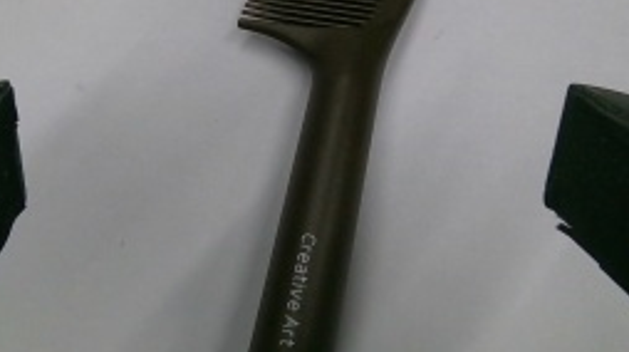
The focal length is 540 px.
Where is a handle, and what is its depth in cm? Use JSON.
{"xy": [295, 323], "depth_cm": 11.7}
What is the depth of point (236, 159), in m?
0.151
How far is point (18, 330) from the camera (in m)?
0.133
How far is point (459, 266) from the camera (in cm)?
13.7
